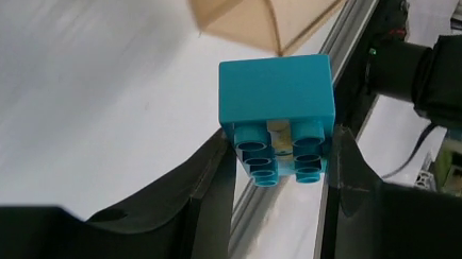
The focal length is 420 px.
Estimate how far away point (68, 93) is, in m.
0.20
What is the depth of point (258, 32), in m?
0.22
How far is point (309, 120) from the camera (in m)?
0.12
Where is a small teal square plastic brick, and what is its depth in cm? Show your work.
Pixel: (278, 109)
Edges: (223, 126), (334, 117)
Size in pixels = sqrt((334 - 223)^2 + (126 - 117)^2) = 111 px
Physical size: about 3.2 cm
Distance = focal length * physical size / size in pixels = 420 * 3.2 / 111 = 12.1 cm
